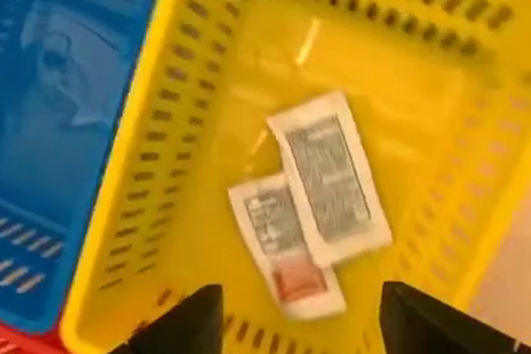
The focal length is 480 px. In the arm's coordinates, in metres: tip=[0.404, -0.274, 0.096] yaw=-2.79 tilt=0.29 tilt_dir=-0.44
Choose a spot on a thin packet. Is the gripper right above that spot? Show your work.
Thin packet: at (345, 229)
Where the gripper would land: (321, 239)
Error right in the image ≈ 0.009 m
Error up in the image ≈ 0.003 m
Image right, in the arm's axes = (cos(yaw), sin(yaw)) = (cos(-2.79), sin(-2.79)) = (-0.939, -0.344)
Image up, in the arm's axes = (-sin(yaw), cos(yaw)) = (0.344, -0.939)
Move = error right × image right + error up × image up = 0.009 × (-0.939, -0.344) + 0.003 × (0.344, -0.939) = (-0.007, -0.006) m
Target = tip + move = (0.404, -0.274) + (-0.007, -0.006) = (0.397, -0.280) m
Length of the move = √((-0.007)² + (-0.006)²) = 0.009 m
Lined up (within 0.02 m)? 0.009 < 0.02, so yes
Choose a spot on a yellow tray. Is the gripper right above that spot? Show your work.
Yellow tray: at (453, 40)
Where the gripper would land: (321, 239)
Error right in the image ≈ 0.042 m
Error up in the image ≈ 0.071 m
Image right, in the arm's axes = (cos(yaw), sin(yaw)) = (cos(-2.79), sin(-2.79)) = (-0.939, -0.344)
Image up, in the arm's axes = (-sin(yaw), cos(yaw)) = (0.344, -0.939)
Move = error right × image right + error up × image up = 0.042 × (-0.939, -0.344) + 0.071 × (0.344, -0.939) = (-0.015, -0.081) m
Target = tip + move = (0.404, -0.274) + (-0.015, -0.081) = (0.389, -0.355) m
Length of the move = √((-0.015)² + (-0.081)²) = 0.082 m
Lined up (within 0.02 m)? 0.082 ≥ 0.02, so no
